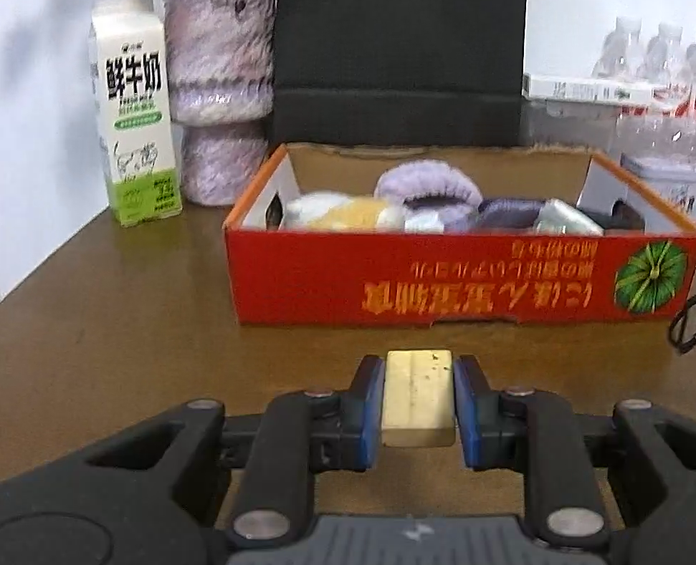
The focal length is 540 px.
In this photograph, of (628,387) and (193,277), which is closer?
(628,387)

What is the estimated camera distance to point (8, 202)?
0.723 m

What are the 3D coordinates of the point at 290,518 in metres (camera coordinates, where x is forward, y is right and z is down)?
(0.065, -0.008, 0.031)

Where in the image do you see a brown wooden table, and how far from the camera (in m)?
(64, 333), 0.353 m

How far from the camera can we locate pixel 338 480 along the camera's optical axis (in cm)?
24.1

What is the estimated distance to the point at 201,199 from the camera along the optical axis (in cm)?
57.7

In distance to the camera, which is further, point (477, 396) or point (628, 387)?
point (628, 387)

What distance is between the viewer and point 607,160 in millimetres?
479

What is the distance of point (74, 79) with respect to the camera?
63.2cm

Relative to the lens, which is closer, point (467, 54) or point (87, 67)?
point (467, 54)

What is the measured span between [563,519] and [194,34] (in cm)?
53.7

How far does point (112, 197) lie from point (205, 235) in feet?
0.425

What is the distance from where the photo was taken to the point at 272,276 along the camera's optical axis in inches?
13.42

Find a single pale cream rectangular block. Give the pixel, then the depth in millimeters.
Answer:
[418, 397], 135 millimeters

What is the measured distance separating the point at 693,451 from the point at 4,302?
474mm

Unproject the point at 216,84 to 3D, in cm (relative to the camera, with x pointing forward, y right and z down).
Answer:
(50.3, -13.8, -19.6)

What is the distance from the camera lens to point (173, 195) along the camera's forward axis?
554 mm

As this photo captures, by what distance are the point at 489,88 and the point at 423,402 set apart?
17.45 inches

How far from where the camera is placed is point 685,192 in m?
0.507
